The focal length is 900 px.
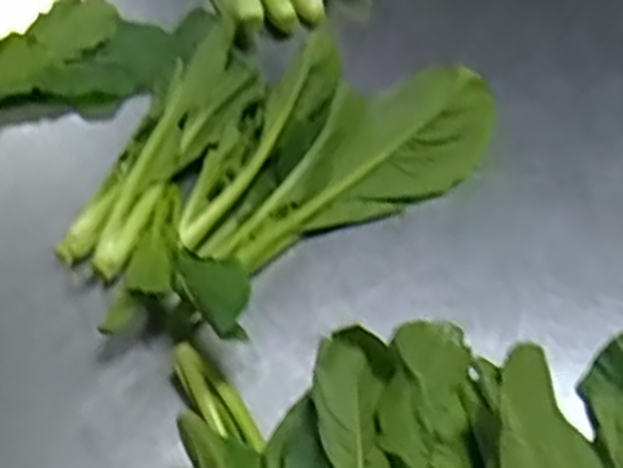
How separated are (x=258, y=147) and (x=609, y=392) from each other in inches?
10.08

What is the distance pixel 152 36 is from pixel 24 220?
0.191m

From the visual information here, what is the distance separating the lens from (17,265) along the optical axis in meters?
0.543

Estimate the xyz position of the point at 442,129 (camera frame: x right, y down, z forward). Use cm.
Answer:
(8.6, -6.9, 60.4)

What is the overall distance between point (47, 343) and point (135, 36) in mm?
277

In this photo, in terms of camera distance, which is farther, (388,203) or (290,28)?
(290,28)

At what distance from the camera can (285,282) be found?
1.770 ft

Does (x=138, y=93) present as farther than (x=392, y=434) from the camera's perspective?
Yes

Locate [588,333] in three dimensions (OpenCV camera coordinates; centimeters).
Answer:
(15.6, 5.7, 52.6)

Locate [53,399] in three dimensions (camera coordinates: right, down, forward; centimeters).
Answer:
(-14.1, 9.0, 48.5)

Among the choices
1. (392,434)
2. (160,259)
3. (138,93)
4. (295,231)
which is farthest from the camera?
(138,93)

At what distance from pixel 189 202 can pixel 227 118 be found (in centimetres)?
7.3

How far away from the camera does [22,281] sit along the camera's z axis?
534 mm

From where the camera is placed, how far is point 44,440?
0.473 meters

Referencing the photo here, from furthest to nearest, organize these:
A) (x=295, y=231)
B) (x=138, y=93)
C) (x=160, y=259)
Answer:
1. (x=138, y=93)
2. (x=295, y=231)
3. (x=160, y=259)

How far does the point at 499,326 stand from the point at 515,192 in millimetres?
103

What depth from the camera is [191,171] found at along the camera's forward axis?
1.859ft

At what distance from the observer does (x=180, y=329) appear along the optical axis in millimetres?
521

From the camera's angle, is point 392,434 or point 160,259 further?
point 160,259

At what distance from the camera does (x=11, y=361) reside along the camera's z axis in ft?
1.641

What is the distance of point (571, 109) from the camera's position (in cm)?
64.3

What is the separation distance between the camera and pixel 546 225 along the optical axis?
0.578 meters

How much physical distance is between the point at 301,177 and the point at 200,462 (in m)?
0.221
